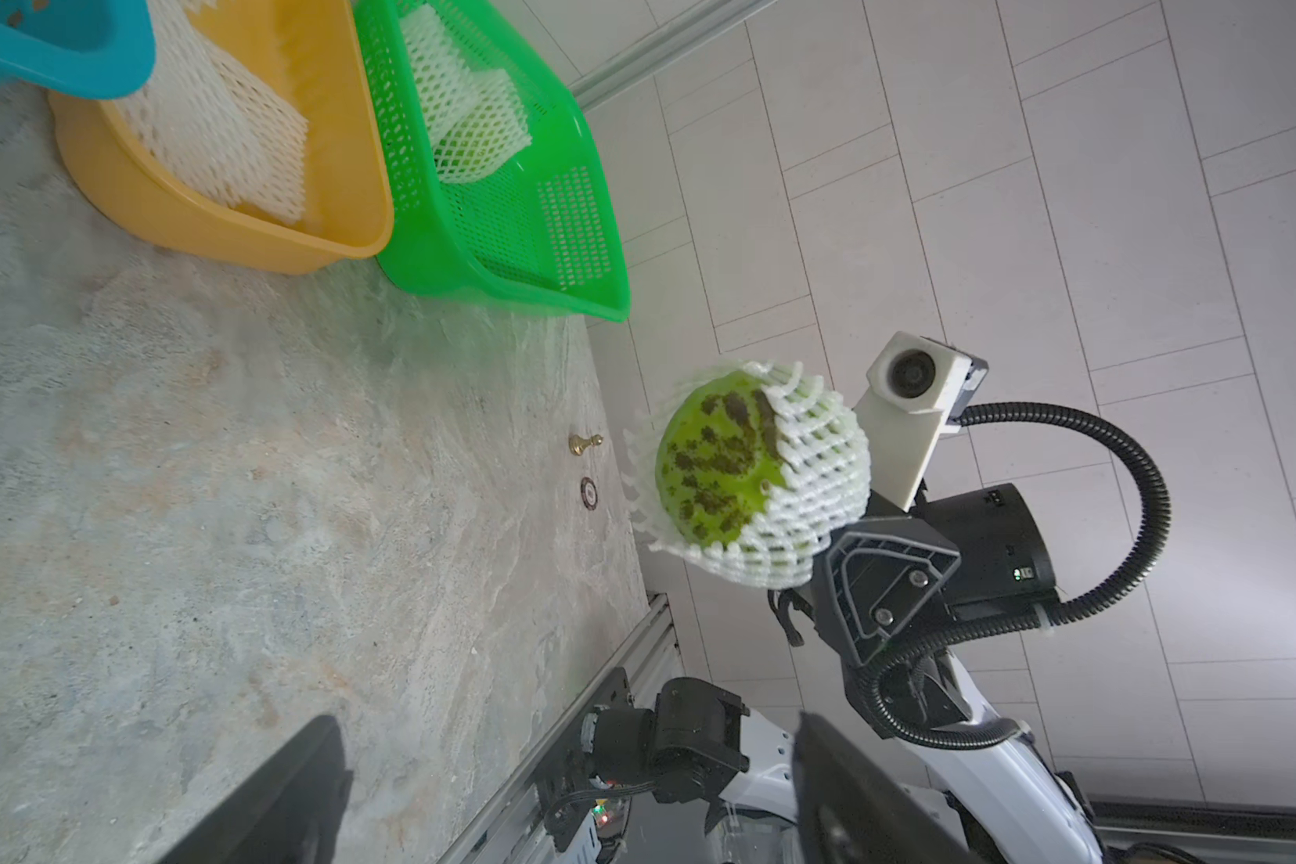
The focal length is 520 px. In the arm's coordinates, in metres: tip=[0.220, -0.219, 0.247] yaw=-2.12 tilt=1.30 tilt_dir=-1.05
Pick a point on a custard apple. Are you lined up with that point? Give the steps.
Custard apple: at (714, 459)
Spot straight below the gripper: (41, 750)
Offset right in the picture ≈ 0.086 m
Offset up in the picture ≈ 0.086 m
Picture right, in the arm's axes = (cos(yaw), sin(yaw)) = (cos(-2.12), sin(-2.12)) = (-0.522, -0.853)
Picture up, in the arm's axes = (-sin(yaw), cos(yaw)) = (0.853, -0.522)
Move = offset right · picture right + offset up · picture up = 0.086 · (-0.522, -0.853) + 0.086 · (0.853, -0.522) = (0.028, -0.118) m
Target = tip + move = (0.220, -0.219) + (0.028, -0.118) = (0.248, -0.337) m
Distance to move = √(0.028² + (-0.118)²) = 0.121 m
Lined up (within 0.02 m)? 0.121 ≥ 0.02, so no
